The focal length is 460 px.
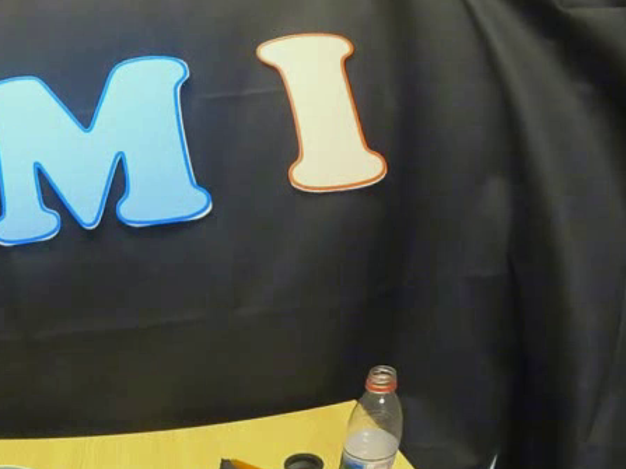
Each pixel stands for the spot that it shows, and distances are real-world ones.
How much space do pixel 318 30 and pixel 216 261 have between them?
1.667 ft

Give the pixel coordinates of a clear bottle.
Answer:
[366,457]

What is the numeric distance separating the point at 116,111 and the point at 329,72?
37.6 cm

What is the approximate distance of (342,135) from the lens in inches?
30.20

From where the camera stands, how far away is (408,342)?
2.677ft

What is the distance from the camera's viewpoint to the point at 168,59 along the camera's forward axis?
661 mm

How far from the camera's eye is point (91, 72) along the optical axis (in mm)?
613

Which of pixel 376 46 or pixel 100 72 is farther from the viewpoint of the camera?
pixel 376 46

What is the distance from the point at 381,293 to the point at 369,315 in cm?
5.0

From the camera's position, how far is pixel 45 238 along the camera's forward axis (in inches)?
23.44

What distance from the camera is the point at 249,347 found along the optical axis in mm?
729

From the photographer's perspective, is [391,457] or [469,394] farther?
[469,394]

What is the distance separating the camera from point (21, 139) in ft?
1.881

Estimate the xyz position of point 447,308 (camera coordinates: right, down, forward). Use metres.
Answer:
(0.262, 0.140, 0.810)

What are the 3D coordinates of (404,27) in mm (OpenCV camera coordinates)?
(234, -452, 808)

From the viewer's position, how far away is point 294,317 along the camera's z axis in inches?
29.65

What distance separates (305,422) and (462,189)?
52.5 cm
